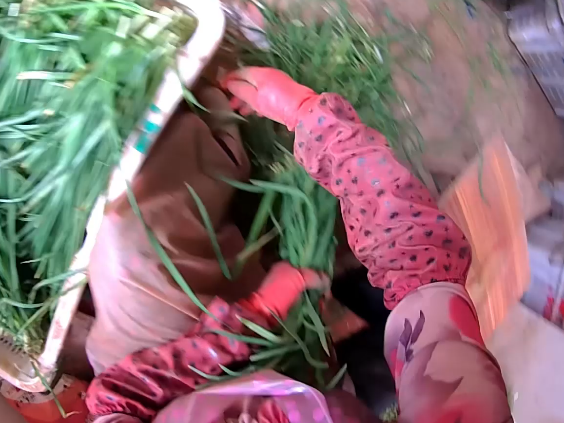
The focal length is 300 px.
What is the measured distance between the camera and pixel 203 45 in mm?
292

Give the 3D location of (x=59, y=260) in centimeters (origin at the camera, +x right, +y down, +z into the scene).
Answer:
(-30.0, 6.3, 32.1)

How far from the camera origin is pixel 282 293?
1.231ft

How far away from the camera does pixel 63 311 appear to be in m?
0.303

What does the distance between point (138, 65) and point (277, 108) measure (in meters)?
0.167

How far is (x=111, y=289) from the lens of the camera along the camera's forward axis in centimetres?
26.1

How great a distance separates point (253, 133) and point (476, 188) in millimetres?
510

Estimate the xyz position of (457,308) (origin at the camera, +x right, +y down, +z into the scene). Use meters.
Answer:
(0.161, 0.082, 0.225)

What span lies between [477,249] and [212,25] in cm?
68.2

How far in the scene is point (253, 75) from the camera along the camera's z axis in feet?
1.174

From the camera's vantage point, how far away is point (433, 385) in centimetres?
18.6

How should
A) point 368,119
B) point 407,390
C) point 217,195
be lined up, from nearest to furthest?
point 407,390 < point 217,195 < point 368,119

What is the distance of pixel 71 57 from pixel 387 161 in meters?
0.365

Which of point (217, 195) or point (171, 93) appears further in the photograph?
point (217, 195)

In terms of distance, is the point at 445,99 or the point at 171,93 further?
the point at 445,99

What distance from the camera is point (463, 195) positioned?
54.2cm

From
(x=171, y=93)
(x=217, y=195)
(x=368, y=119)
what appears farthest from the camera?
(x=368, y=119)

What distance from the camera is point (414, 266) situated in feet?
0.892

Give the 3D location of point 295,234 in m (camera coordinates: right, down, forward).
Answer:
(0.020, 0.035, 0.452)

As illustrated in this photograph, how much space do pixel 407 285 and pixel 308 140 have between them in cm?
18.7

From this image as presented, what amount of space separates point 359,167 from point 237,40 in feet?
1.599

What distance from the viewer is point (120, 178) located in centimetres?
29.4

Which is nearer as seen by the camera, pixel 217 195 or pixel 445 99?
pixel 217 195
